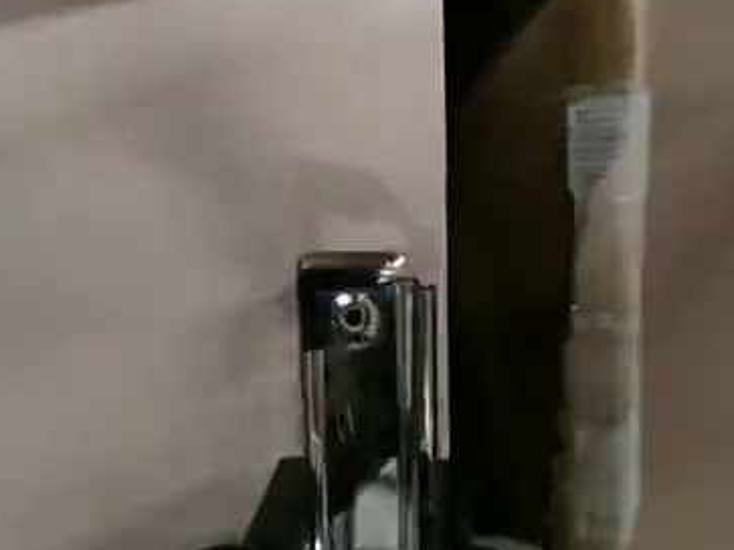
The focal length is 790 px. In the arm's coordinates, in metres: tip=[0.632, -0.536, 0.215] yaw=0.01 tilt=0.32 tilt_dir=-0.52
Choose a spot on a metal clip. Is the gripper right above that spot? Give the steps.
Metal clip: pixel (369, 389)
Spot straight below the gripper: (374, 502)
Offset right in the picture: about -0.001 m
Offset up in the picture: about 0.025 m
Picture right, in the arm's axes = (cos(yaw), sin(yaw)) = (cos(0.01), sin(0.01)) = (1.000, 0.010)
Picture up, in the arm's axes = (-sin(yaw), cos(yaw)) = (-0.010, 1.000)
Move = offset right * picture right + offset up * picture up = -0.001 * (1.000, 0.010) + 0.025 * (-0.010, 1.000) = (-0.001, 0.025) m
Goal = tip + move = (0.632, -0.536) + (-0.001, 0.025) = (0.631, -0.511) m
Distance to move = sqrt((-0.001)^2 + 0.025^2) = 0.025 m
Lined up (within 0.02 m)? 0.025 >= 0.02, so no
